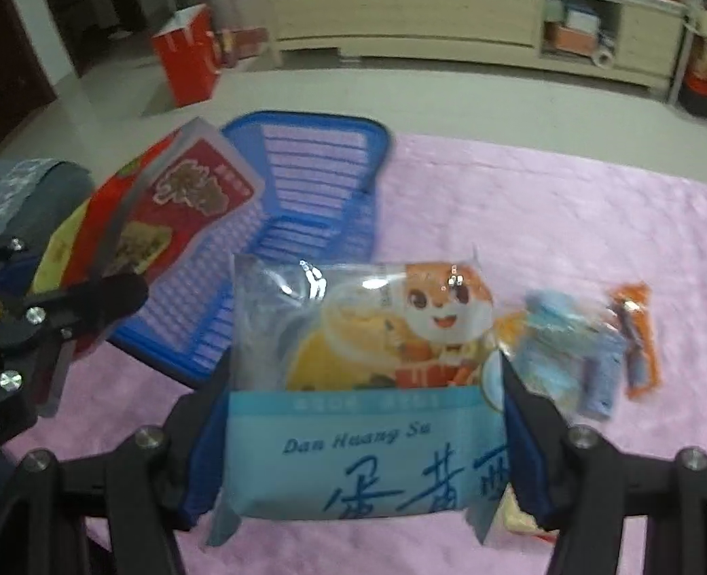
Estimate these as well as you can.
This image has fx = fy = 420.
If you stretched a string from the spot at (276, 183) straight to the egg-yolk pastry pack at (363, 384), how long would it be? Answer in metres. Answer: about 0.376 m
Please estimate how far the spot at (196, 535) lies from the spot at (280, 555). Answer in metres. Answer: about 0.072 m
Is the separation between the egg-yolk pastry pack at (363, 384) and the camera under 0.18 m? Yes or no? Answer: yes
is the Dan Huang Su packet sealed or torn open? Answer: It looks sealed.
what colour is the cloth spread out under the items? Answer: light pink
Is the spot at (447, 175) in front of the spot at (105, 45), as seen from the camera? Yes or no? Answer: yes
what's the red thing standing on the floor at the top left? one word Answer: bag
